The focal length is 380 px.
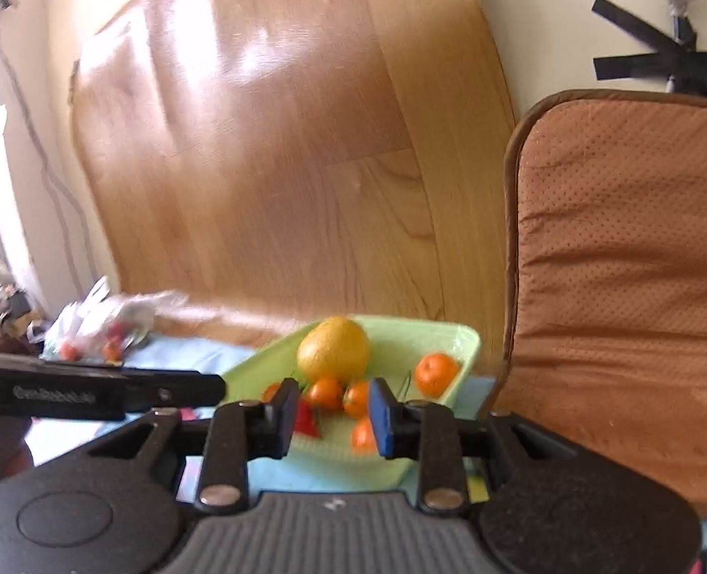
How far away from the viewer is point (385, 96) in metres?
0.28

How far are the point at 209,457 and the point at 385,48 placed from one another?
302mm

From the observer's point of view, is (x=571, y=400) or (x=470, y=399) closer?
(x=571, y=400)

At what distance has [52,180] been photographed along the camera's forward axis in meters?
0.65

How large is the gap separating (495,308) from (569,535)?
308mm

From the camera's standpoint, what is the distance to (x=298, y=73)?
30.7cm

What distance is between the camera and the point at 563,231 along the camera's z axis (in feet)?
0.85

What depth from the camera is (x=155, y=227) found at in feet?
1.81

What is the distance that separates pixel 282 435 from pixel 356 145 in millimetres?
281

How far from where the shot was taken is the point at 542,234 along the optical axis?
0.27 meters

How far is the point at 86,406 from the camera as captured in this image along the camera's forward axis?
11.6 cm

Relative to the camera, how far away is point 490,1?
0.22 m

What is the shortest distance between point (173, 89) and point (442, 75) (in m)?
0.35

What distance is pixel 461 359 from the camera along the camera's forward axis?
0.28 meters

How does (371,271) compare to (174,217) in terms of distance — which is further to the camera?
(174,217)

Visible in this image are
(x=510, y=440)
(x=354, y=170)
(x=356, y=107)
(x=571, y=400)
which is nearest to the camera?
(x=510, y=440)

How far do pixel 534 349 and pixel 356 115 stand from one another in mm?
253

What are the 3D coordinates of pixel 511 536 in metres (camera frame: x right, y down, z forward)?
(0.024, 0.036, 0.043)

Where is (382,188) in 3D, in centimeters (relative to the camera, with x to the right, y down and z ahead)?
(2.7, -9.0, 33.6)

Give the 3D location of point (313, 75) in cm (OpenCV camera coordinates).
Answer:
(-3.4, -19.1, 30.2)

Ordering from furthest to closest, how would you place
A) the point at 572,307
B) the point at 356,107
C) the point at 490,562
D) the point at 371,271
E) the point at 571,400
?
the point at 371,271 → the point at 356,107 → the point at 572,307 → the point at 571,400 → the point at 490,562

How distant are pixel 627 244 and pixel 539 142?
0.10 meters

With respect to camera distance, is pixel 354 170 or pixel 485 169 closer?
pixel 485 169
